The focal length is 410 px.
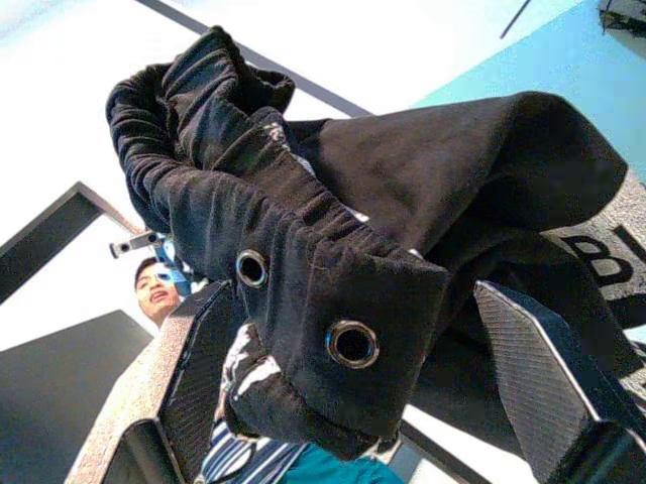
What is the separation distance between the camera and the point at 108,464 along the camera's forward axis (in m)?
0.06

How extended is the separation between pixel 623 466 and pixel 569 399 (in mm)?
16

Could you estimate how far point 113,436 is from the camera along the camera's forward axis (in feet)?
0.21

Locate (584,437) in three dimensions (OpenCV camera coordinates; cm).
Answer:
(4.4, 3.4, 6.8)

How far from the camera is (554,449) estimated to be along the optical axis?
2.99 inches

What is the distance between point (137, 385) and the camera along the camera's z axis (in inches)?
2.84

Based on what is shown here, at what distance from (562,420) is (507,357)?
0.02m

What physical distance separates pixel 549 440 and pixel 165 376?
0.07 metres

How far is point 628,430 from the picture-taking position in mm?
66

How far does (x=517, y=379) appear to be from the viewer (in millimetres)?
92

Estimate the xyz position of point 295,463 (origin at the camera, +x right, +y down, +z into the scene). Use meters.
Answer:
(-0.057, 0.470, 0.835)

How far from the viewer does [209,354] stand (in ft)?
0.29

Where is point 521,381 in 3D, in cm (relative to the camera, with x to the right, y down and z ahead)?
(4.4, 3.2, 8.9)

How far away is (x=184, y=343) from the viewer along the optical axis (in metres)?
0.08

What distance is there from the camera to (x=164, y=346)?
81mm
